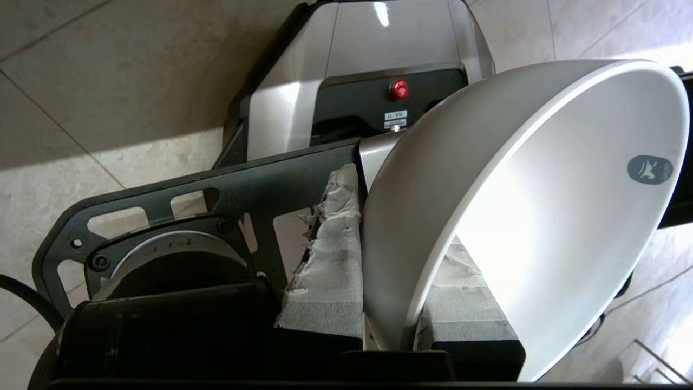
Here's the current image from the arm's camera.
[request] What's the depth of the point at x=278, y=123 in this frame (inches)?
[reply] 18 in
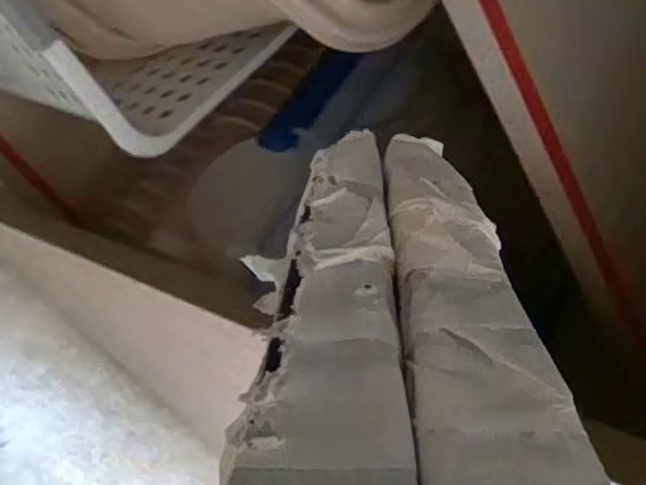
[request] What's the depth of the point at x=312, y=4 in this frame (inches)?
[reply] 14 in
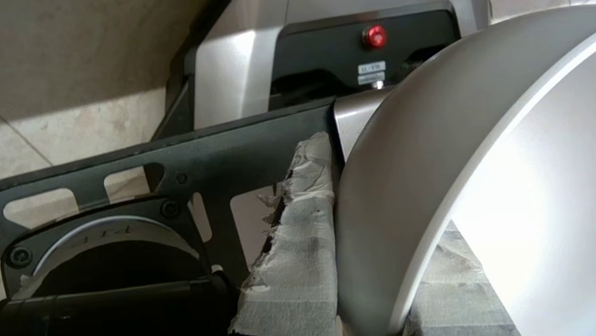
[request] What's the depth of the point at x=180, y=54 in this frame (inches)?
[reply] 19 in
